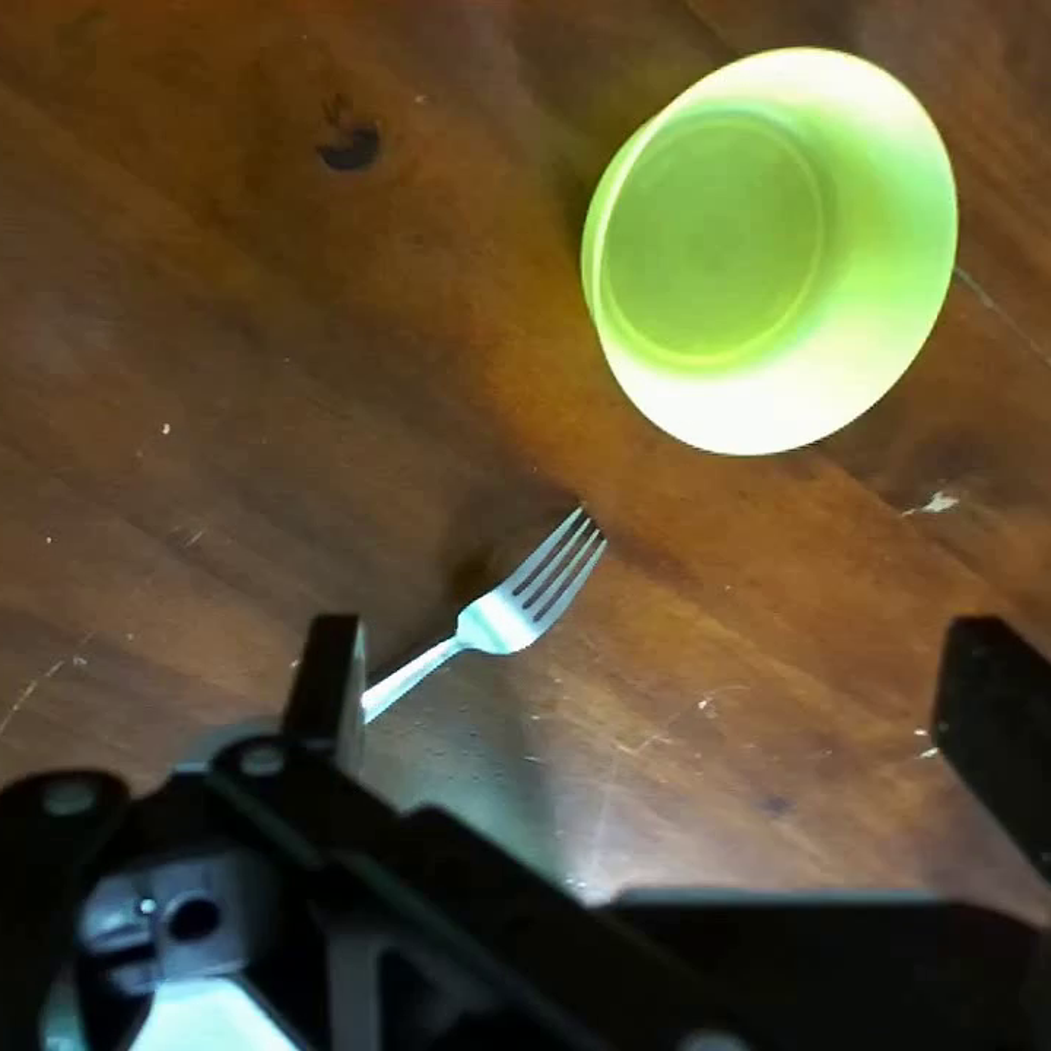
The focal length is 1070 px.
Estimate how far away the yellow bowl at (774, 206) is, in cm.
34.8
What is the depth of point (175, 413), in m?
0.350
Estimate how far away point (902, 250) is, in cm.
35.1
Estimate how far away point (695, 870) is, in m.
0.472
